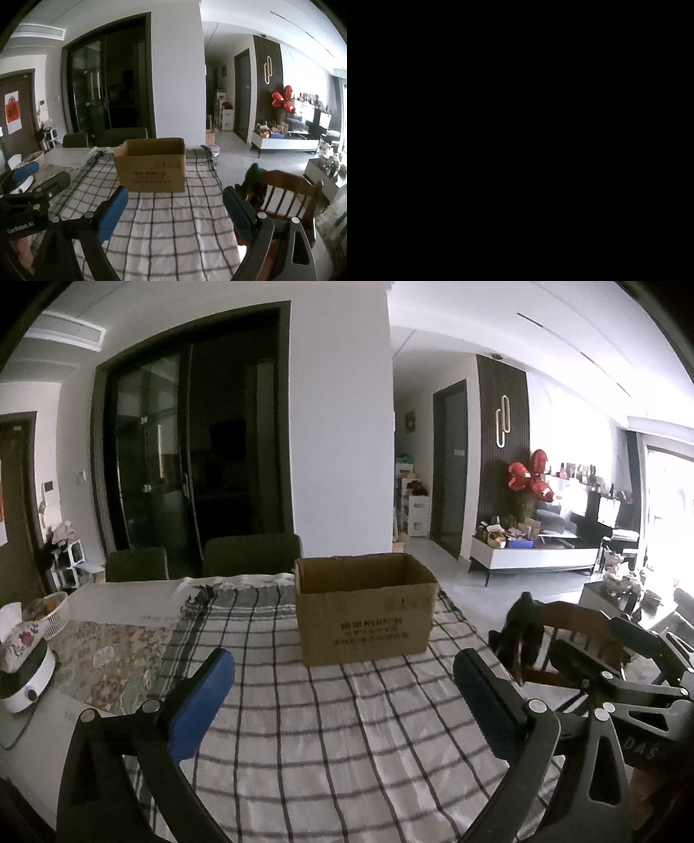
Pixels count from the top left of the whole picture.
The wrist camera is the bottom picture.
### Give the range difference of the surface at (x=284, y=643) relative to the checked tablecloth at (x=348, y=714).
158 millimeters.

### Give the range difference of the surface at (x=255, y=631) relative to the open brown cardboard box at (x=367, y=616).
134 millimeters.

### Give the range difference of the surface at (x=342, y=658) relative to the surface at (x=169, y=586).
-314 millimeters.

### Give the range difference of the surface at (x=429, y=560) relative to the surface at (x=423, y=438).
-569 millimeters.

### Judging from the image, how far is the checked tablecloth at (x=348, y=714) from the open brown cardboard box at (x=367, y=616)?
159 millimeters.

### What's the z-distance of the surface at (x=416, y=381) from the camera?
3024 millimeters.

